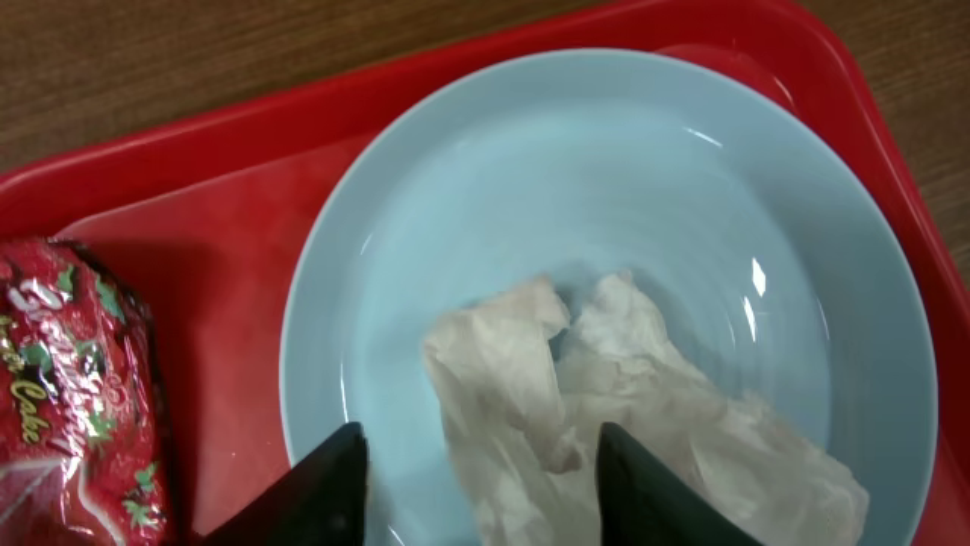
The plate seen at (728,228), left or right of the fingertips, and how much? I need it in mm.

81 mm right to line up with the plate seen at (728,228).

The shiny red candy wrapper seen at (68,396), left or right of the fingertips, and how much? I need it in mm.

109 mm left to line up with the shiny red candy wrapper seen at (68,396).

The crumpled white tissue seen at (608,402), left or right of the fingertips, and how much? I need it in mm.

32 mm right to line up with the crumpled white tissue seen at (608,402).

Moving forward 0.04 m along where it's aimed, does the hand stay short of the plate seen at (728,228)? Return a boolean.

true

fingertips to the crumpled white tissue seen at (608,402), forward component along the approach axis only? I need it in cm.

2.7 cm forward.

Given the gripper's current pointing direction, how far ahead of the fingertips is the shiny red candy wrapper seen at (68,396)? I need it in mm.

30 mm forward.

